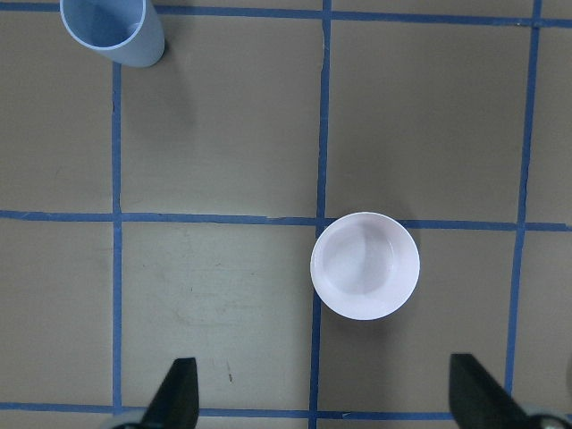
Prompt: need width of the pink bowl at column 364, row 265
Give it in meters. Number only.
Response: 0.122

